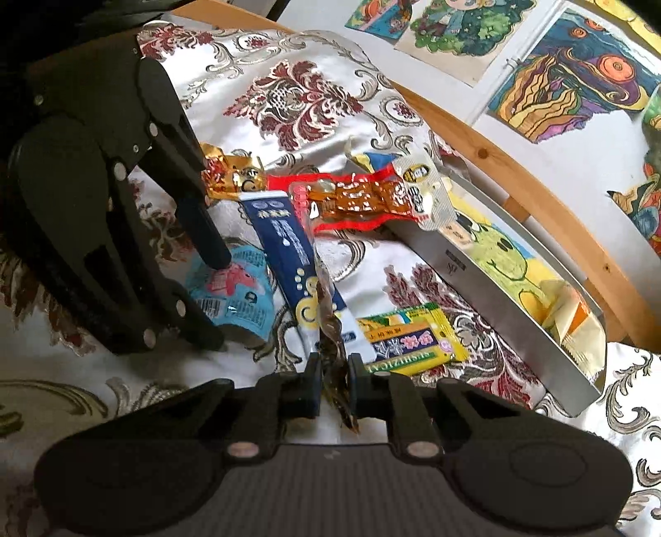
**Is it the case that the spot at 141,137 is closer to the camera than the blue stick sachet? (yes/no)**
yes

